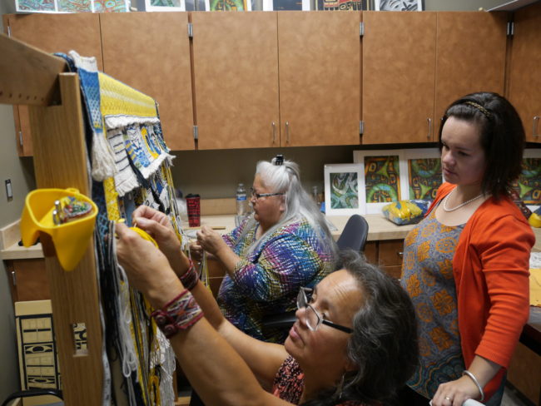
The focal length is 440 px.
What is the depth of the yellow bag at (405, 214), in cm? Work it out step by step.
Edges: (381, 211), (429, 205)
Physical span ≈ 26.5 cm
Span in pixels = √((429 − 381)² + (211 − 205)²) = 48 px
Depth = focal length × physical span ÷ span in pixels = 440 × 26.5 ÷ 48 = 242.9 cm
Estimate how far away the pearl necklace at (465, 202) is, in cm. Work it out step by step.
Edges: (444, 211), (482, 193)
Physical span ≈ 11.9 cm
Span in pixels = √((482 − 444)² + (211 − 193)²) = 42 px
Depth = focal length × physical span ÷ span in pixels = 440 × 11.9 ÷ 42 = 124.7 cm
